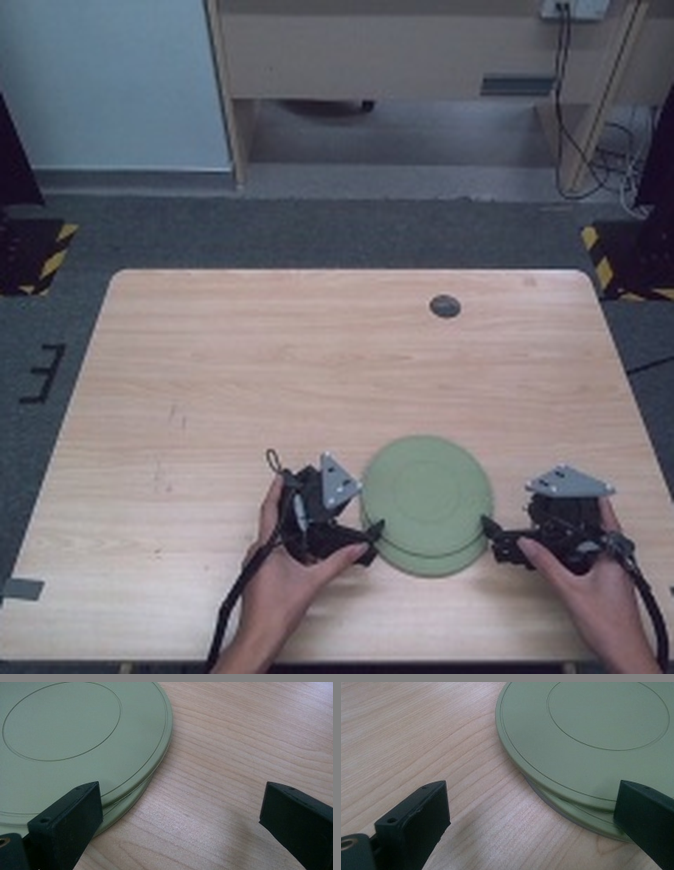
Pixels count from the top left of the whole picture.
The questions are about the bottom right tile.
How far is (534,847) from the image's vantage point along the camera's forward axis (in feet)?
0.335

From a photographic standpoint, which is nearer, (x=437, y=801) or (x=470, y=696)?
(x=437, y=801)

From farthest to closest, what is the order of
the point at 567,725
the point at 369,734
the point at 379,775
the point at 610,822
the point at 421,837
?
the point at 369,734
the point at 379,775
the point at 567,725
the point at 610,822
the point at 421,837

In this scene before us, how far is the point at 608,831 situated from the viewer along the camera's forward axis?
0.308 ft

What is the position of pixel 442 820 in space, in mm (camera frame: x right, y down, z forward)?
(-29, 20, 82)

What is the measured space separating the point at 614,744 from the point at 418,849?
0.106 m

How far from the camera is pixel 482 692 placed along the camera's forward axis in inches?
6.85

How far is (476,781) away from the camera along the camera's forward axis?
0.126 meters

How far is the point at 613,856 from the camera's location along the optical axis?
0.097 m

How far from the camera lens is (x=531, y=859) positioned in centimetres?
9.9

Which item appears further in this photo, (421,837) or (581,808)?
(581,808)

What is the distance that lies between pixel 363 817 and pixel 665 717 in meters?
0.197

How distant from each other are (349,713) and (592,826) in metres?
0.221

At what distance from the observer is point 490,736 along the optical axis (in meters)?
0.145

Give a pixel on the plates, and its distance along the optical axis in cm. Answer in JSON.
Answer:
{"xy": [603, 729], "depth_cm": 10.6}

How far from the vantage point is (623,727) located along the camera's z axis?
0.106 meters

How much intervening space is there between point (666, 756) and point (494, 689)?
143mm

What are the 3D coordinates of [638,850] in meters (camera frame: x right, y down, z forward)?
(0.071, 0.041, 0.098)
